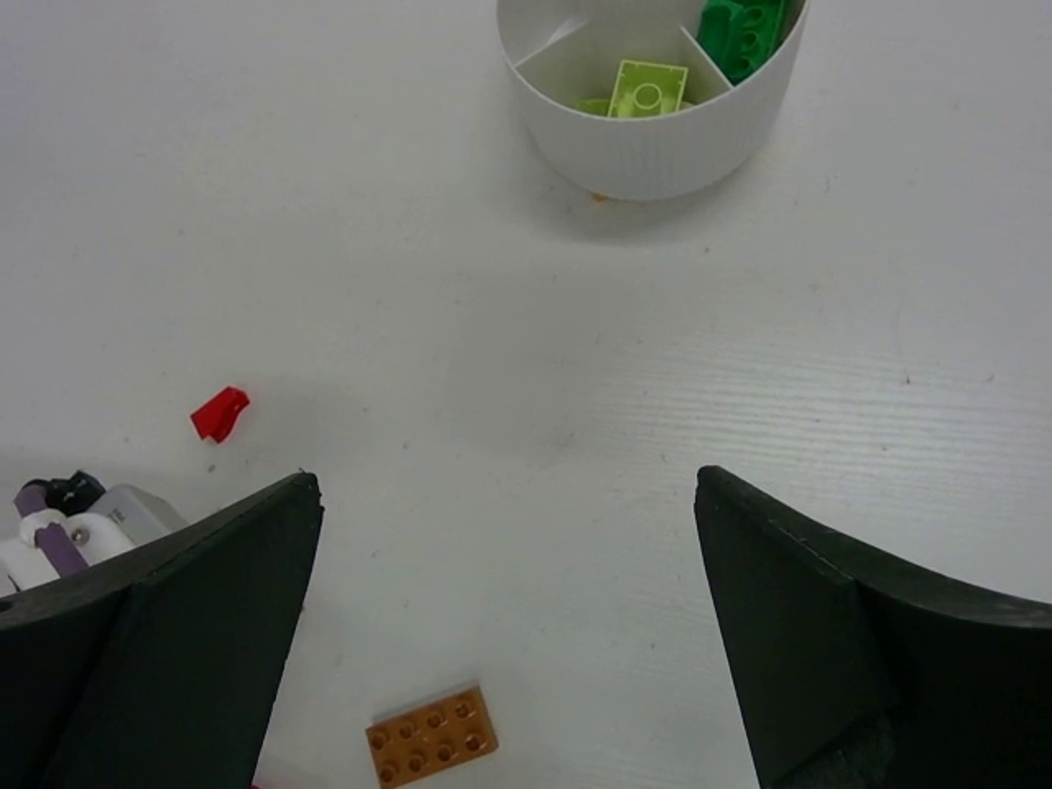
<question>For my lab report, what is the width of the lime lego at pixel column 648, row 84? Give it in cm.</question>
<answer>I'd put it at 3.3cm.</answer>
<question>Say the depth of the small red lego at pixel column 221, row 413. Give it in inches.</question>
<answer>It's roughly 15.5in from the lens.</answer>
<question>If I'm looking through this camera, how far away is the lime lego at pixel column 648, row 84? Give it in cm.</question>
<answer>It's roughly 30.3cm from the lens.</answer>
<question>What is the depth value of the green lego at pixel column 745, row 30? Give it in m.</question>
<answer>About 0.320m from the camera.</answer>
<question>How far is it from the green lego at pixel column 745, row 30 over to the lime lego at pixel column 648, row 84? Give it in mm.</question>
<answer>roughly 66mm</answer>
